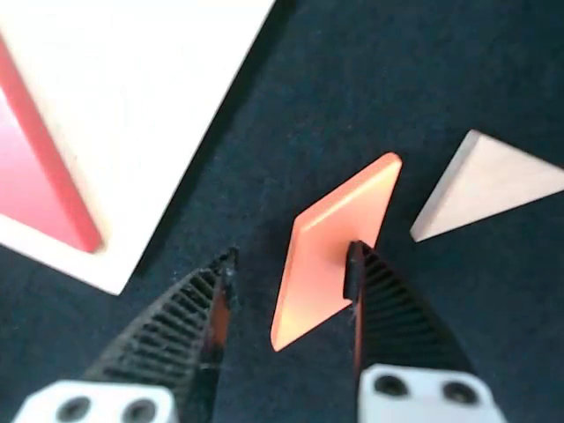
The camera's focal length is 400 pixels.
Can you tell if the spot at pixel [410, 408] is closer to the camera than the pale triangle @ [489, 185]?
yes
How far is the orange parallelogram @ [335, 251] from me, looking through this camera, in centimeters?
The depth is 12.9 centimeters.
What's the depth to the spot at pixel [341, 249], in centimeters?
It's 12.9 centimeters away.
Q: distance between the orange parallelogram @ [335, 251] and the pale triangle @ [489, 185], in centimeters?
Estimated: 4.9 centimeters.
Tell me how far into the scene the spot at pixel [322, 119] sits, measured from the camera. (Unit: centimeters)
Roughly 11.4 centimeters from the viewpoint.
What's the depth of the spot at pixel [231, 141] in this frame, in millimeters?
Roughly 117 millimeters.
